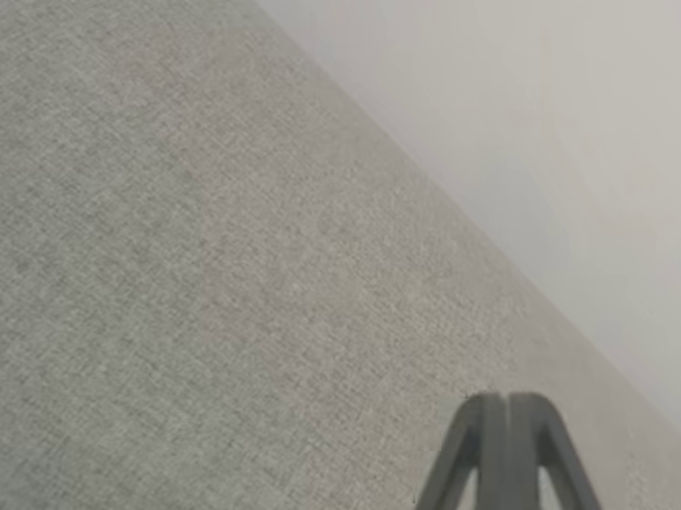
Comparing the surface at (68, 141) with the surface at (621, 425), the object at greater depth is the surface at (621, 425).
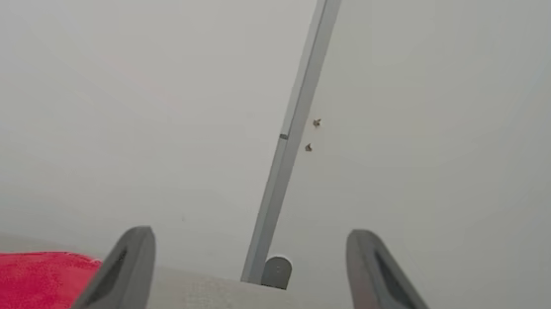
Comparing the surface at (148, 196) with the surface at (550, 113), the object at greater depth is the surface at (550, 113).
